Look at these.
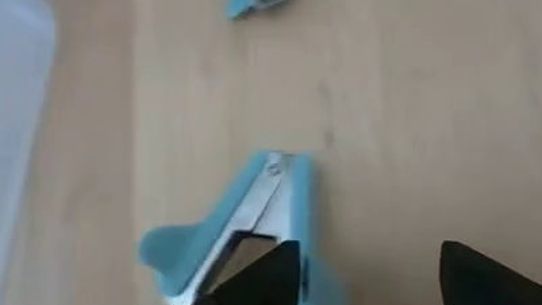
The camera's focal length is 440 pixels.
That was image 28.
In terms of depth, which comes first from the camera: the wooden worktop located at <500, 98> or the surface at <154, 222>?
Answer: In this photo, of the wooden worktop located at <500, 98> and the surface at <154, 222>, the one closer to the camera is the wooden worktop located at <500, 98>.
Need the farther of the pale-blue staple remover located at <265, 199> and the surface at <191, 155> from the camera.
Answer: Comparing how far the pale-blue staple remover located at <265, 199> and the surface at <191, 155> are from the camera, the farther is the surface at <191, 155>.
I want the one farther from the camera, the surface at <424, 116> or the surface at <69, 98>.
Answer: Of the surface at <424, 116> and the surface at <69, 98>, the one sitting further away is the surface at <69, 98>.
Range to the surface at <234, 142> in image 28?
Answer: The surface at <234, 142> in image 28 is at a depth of 15.4 cm.
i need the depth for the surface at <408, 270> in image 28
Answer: Seen from the camera, the surface at <408, 270> in image 28 lies at a depth of 12.2 cm.
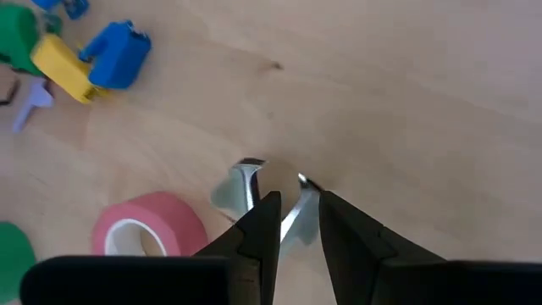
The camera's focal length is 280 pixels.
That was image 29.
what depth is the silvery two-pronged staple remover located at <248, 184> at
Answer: The silvery two-pronged staple remover located at <248, 184> is at a depth of 14.4 cm.
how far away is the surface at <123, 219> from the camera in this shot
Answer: The surface at <123, 219> lies at roughly 14.9 cm from the camera.
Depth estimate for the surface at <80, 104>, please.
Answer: The camera sees the surface at <80, 104> at a depth of 18.2 cm.
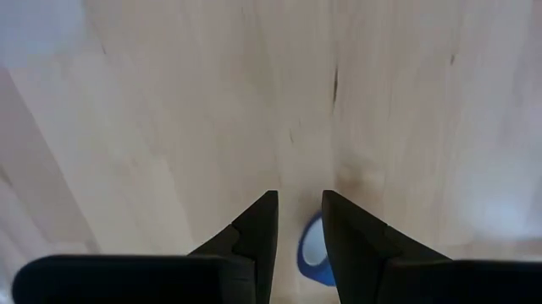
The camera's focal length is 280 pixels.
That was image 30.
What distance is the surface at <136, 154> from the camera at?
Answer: From where the picture was taken, the surface at <136, 154> is about 23.1 cm away.
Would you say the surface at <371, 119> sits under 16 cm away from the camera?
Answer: no
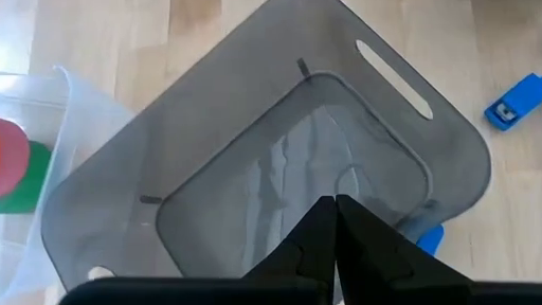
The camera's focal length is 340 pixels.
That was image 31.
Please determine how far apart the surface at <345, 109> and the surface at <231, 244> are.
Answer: The estimated distance from the surface at <231, 244> to the surface at <345, 109> is 12.4 cm.
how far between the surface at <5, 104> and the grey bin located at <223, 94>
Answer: The surface at <5, 104> and the grey bin located at <223, 94> are 21.9 cm apart.
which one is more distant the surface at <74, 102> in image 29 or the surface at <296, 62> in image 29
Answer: Comparing the surface at <296, 62> in image 29 and the surface at <74, 102> in image 29, the more distant object is the surface at <74, 102> in image 29.
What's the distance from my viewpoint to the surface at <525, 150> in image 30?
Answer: Measured from the camera, the surface at <525, 150> in image 30 is 23.9 cm away.
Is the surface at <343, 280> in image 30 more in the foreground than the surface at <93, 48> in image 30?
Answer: yes
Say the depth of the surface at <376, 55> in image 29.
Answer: In camera coordinates, the surface at <376, 55> in image 29 has a depth of 12.6 cm.
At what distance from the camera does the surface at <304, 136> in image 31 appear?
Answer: Seen from the camera, the surface at <304, 136> in image 31 lies at a depth of 24.3 cm.
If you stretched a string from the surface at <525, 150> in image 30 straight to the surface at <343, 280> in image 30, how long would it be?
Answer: As the crow flies, the surface at <525, 150> in image 30 to the surface at <343, 280> in image 30 is 25.7 cm.
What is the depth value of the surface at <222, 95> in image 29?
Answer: Along the camera's viewing axis, the surface at <222, 95> in image 29 is 15.1 cm out.
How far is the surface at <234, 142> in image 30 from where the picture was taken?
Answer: The camera is separated from the surface at <234, 142> in image 30 by 22.9 cm.
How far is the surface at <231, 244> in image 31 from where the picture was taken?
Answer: In camera coordinates, the surface at <231, 244> in image 31 has a depth of 24.4 cm.
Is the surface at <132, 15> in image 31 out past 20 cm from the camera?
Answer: yes
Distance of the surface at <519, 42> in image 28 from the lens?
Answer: From where the picture was taken, the surface at <519, 42> in image 28 is about 12.4 cm away.
